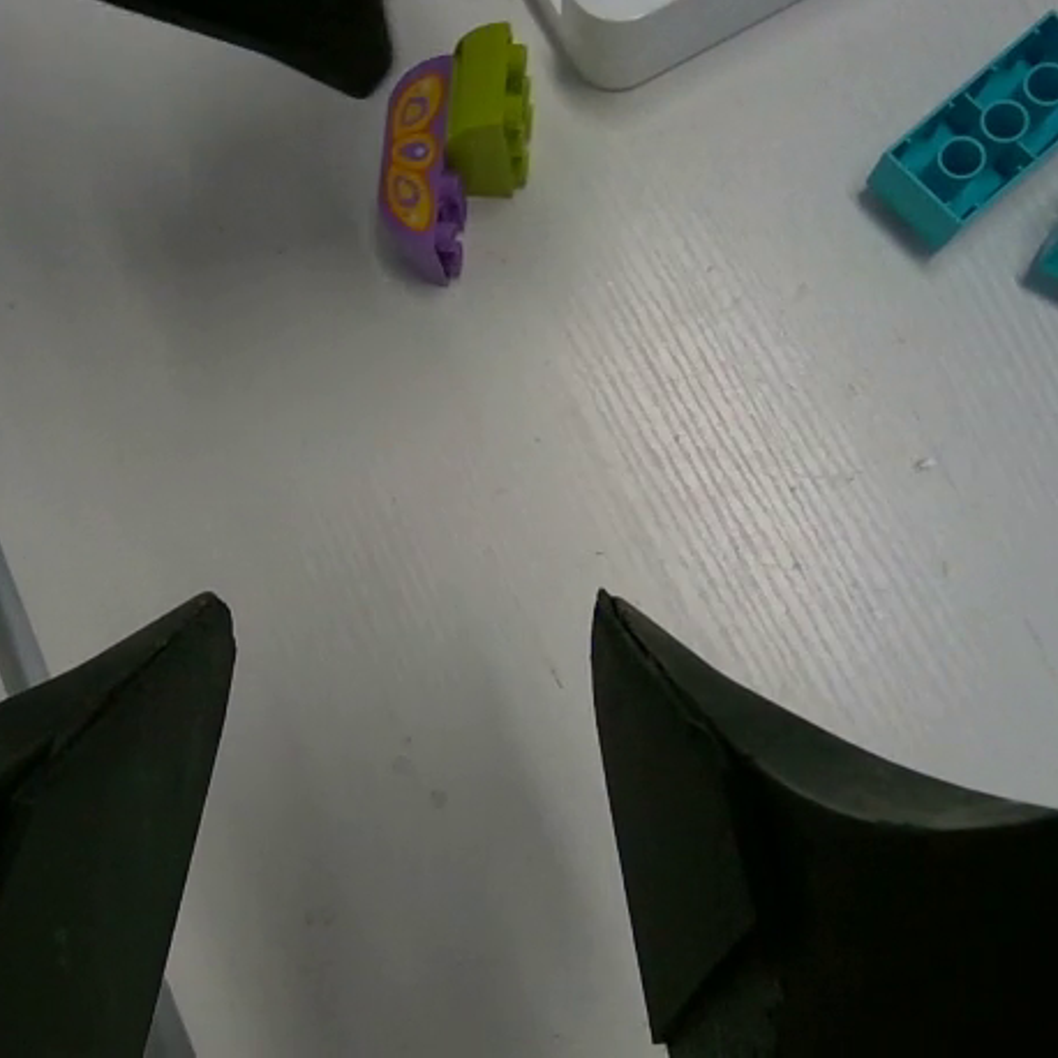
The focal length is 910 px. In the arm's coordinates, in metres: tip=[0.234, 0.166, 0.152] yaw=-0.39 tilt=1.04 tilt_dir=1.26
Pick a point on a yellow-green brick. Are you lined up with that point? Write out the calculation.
Yellow-green brick: at (490, 82)
Going straight down, the gripper lands at: (486, 636)
Error right in the image ~ 0.006 m
Error up in the image ~ 0.157 m
Image right, in the arm's axes = (cos(yaw), sin(yaw)) = (cos(-0.39), sin(-0.39)) = (0.925, -0.380)
Image up, in the arm's axes = (-sin(yaw), cos(yaw)) = (0.380, 0.925)
Move = error right * image right + error up * image up = 0.006 * (0.925, -0.380) + 0.157 * (0.380, 0.925) = (0.065, 0.143) m
Goal = tip + move = (0.234, 0.166) + (0.065, 0.143) = (0.299, 0.309) m
Length of the move = sqrt(0.065**2 + 0.143**2) = 0.157 m
Lined up (within 0.02 m)? 0.157 >= 0.02, so no
